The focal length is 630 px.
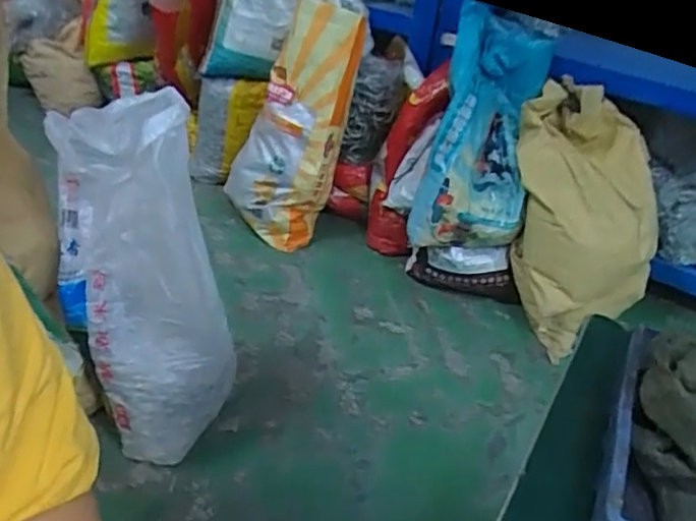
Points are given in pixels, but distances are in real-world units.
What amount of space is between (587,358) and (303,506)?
0.843m

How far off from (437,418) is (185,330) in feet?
1.787

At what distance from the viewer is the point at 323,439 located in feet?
4.022

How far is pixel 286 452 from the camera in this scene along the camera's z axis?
47.39 inches

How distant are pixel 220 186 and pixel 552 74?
112.5 cm

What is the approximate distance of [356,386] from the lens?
1325mm

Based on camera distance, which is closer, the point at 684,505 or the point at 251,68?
the point at 684,505

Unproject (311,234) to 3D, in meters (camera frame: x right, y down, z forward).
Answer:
(-0.104, -0.075, 1.815)

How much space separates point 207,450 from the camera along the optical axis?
45.97 inches

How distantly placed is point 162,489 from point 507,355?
0.808 meters

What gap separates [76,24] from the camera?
8.368ft

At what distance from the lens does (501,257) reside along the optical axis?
151.7 cm

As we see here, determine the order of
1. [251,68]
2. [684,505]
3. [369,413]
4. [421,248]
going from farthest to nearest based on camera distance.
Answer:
1. [251,68]
2. [421,248]
3. [369,413]
4. [684,505]

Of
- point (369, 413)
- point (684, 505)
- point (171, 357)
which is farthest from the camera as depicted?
point (369, 413)

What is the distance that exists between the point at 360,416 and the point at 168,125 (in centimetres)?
67.2

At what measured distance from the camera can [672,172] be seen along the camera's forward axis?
1.638 meters

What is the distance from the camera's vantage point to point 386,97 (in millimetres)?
1821

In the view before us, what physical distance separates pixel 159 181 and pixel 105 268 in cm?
17.8

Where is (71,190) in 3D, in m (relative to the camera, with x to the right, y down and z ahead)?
(-0.467, -0.118, 1.062)

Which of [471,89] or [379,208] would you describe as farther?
[379,208]

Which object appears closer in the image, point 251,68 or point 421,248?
point 421,248

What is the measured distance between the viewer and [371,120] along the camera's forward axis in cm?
178.6

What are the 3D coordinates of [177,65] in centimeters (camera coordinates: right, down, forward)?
(-67.2, -76.9, 247.7)
